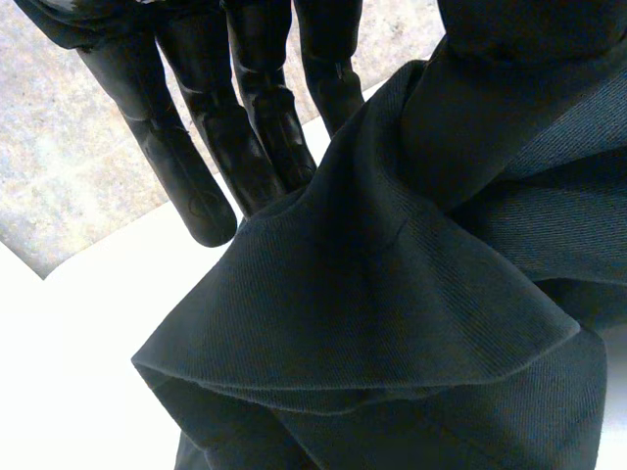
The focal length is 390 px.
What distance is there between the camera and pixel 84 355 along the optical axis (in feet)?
1.391

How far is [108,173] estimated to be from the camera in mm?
634

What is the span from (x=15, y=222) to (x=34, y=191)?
6.2cm

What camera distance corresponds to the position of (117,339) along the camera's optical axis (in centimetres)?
42.6

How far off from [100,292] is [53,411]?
183 mm

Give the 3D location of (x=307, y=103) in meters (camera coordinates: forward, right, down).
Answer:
(0.715, -0.014, -0.251)

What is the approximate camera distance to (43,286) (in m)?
0.610

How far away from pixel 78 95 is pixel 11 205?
205mm

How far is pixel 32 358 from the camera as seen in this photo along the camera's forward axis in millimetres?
459

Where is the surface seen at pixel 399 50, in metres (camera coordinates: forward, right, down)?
(0.742, 0.164, -0.365)

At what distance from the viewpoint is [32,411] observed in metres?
0.386

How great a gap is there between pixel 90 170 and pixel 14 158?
3.99 inches

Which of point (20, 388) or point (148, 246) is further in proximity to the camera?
point (148, 246)

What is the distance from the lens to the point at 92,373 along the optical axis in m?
0.396

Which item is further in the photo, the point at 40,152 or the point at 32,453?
the point at 40,152

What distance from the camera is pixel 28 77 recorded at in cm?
54.5

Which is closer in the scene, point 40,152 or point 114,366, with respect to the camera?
point 114,366
